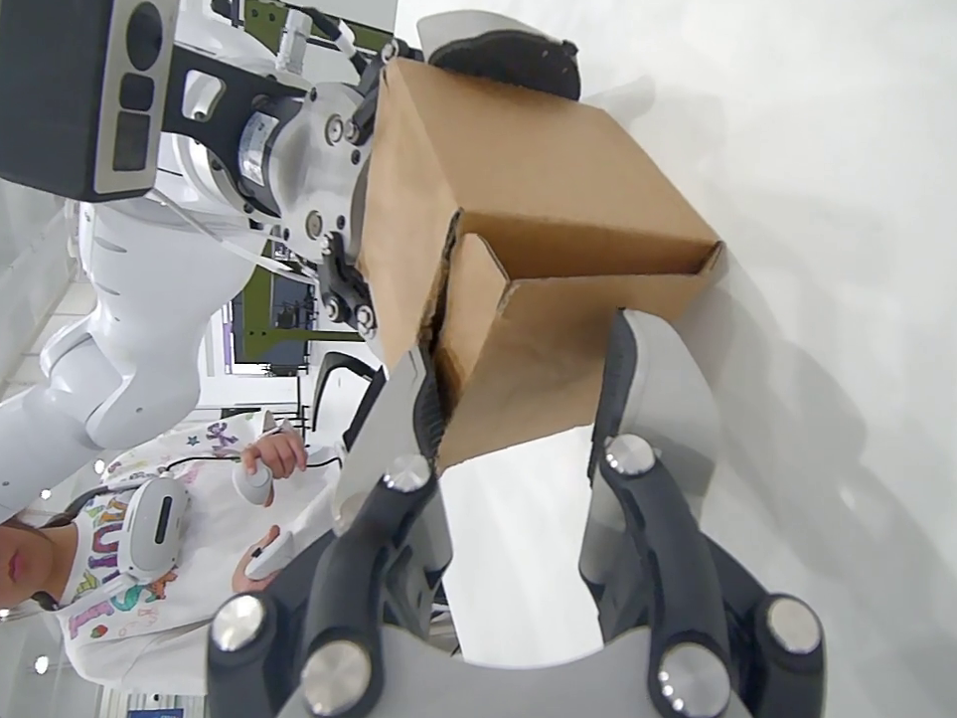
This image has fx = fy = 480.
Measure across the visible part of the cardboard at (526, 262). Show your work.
Physical size ≈ 12.4 cm
Edge pixels: (479, 454), (567, 102)
Apparent size = √((567 − 479)² + (454 − 102)²) = 363 px
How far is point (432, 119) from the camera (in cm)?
12.5
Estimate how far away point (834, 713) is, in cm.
11.1
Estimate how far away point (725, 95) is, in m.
0.143
